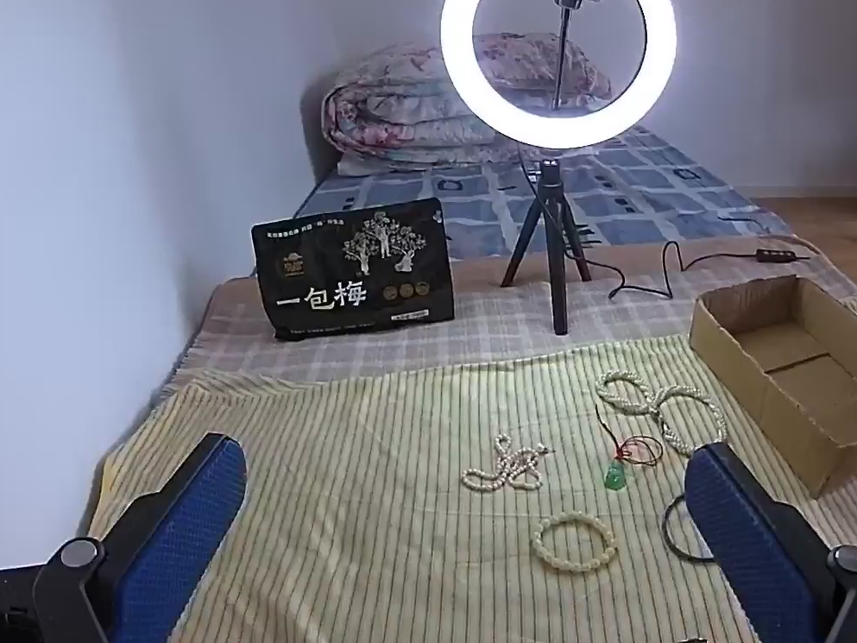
Does sliding the striped yellow cloth @ (373, 576) across to the black snack bag @ (353, 281) bring it closer to the camera or take it farther from the camera?
Farther.

Is the black snack bag @ (353, 281) too wide for gripper fingers that max out at 7.1 cm? Write 1 for yes and 0 for no.
1

For reaching the black snack bag @ (353, 281), does the striped yellow cloth @ (373, 576) go up or down in the picture?
Up.

